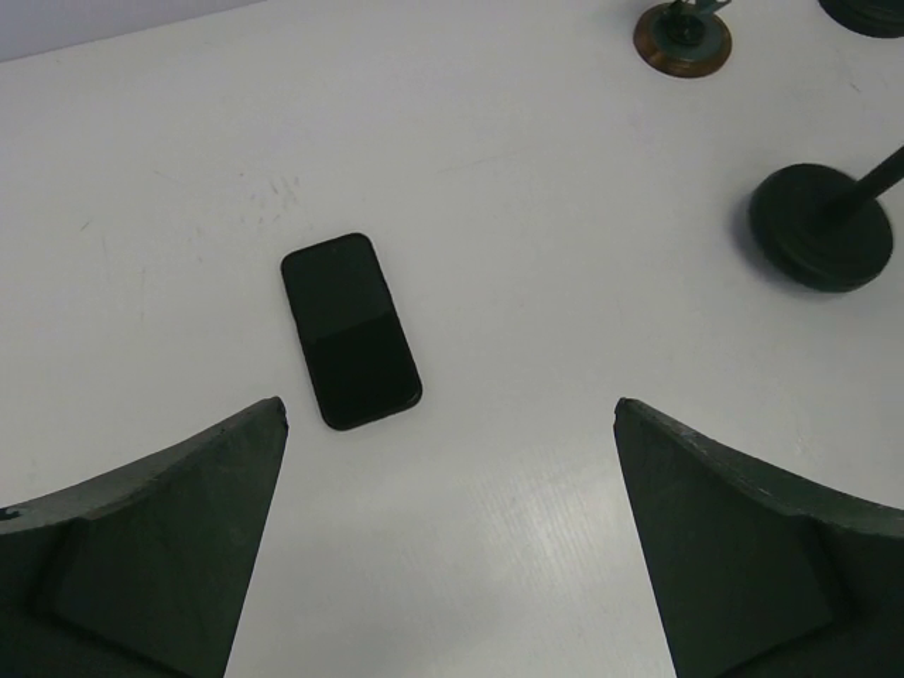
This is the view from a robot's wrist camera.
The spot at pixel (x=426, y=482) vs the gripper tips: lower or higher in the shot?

lower

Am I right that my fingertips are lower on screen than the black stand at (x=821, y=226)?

yes

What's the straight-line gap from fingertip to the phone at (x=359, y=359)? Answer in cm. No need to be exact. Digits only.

27

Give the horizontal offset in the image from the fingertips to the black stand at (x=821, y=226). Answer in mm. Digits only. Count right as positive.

286

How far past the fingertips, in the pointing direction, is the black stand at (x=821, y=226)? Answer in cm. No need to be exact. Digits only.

26

